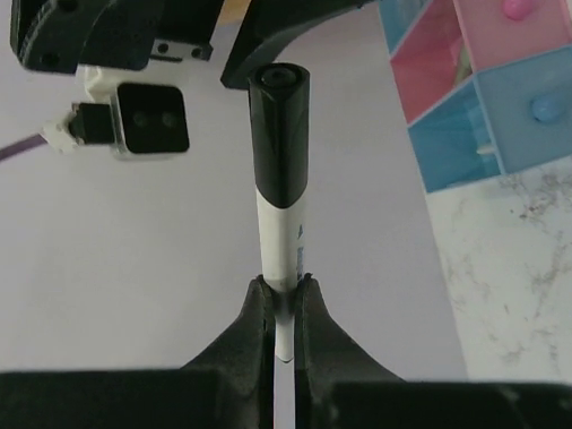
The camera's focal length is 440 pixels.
Tell me the distance from the viewpoint to pixel column 162, row 316. Round it.
Answer:
65 centimeters
Quick one: depth of pixel column 556, row 143? Round it.
Answer:
30 centimeters
Find the distance between pixel column 1, row 222 and pixel column 162, row 316. Round it.
Answer:
27 centimeters
Which of these two is further from the camera: pixel column 20, row 3, pixel column 436, row 316?
Answer:
pixel column 436, row 316
What depth does the camera see pixel column 545, row 153 at? Round it.
Answer:
30 centimeters
Give the depth of pixel column 1, row 222 relative to the camera. Round it.
Answer:
64 centimeters
